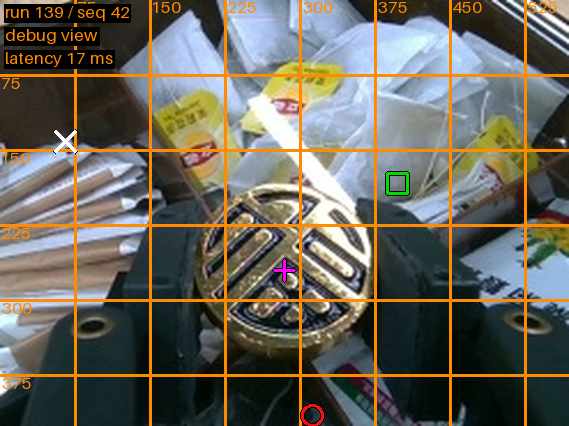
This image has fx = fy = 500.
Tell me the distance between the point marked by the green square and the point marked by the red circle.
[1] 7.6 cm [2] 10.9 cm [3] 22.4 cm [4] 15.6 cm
1
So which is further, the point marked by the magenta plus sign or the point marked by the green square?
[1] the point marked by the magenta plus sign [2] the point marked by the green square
2
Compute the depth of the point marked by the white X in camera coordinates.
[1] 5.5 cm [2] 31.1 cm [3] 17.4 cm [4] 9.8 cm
3
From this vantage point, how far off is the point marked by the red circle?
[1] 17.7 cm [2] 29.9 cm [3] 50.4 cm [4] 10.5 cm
4
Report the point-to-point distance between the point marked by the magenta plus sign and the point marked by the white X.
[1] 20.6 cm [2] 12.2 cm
2
